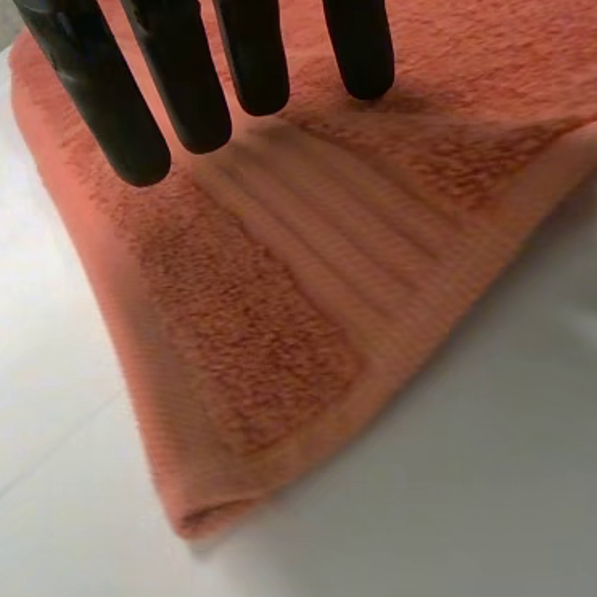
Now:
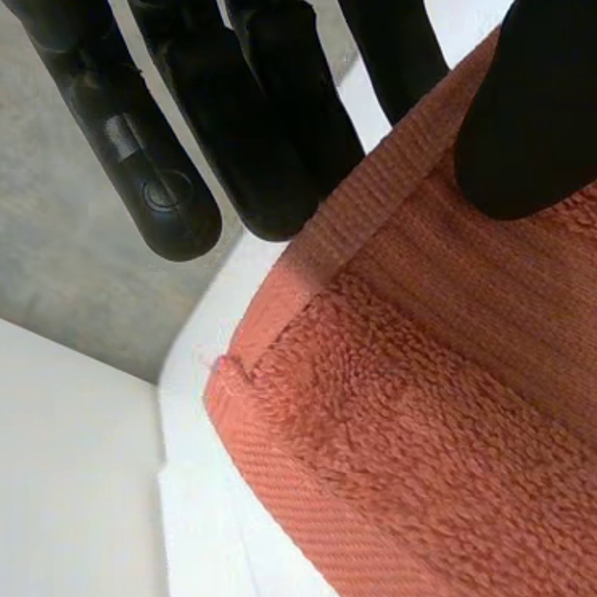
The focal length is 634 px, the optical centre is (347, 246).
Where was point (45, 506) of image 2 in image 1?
out of view
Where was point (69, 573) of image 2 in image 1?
out of view
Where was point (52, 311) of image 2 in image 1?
out of view
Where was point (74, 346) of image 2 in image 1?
out of view
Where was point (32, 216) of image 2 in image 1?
out of view
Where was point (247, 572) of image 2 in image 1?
out of view
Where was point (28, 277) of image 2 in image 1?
out of view
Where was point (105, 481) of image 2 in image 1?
out of view
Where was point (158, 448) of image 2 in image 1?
out of view
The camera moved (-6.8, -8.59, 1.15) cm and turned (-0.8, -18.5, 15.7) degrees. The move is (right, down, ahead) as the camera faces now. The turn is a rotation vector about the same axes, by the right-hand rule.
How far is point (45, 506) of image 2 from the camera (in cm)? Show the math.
In image 1: out of view, so can't triangulate
Depth ~ 39.2 cm
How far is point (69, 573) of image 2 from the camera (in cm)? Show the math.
In image 1: out of view, so can't triangulate
Depth ~ 35.4 cm
